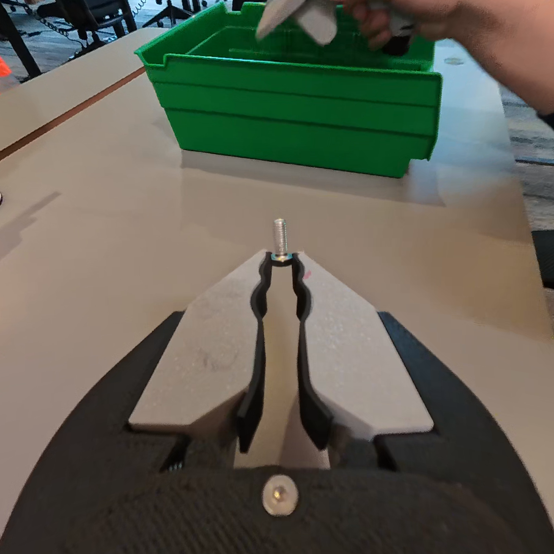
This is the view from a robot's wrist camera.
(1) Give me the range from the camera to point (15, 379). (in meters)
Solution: I'd say 0.204 meters.
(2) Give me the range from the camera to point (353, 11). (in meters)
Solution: I'd say 0.298 meters.
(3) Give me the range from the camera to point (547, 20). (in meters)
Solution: I'd say 0.267 meters.
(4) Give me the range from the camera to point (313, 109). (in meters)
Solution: I'd say 0.293 meters.
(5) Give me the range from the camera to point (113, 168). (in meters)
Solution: I'd say 0.362 meters.
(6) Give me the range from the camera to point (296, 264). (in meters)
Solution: I'd say 0.123 meters.
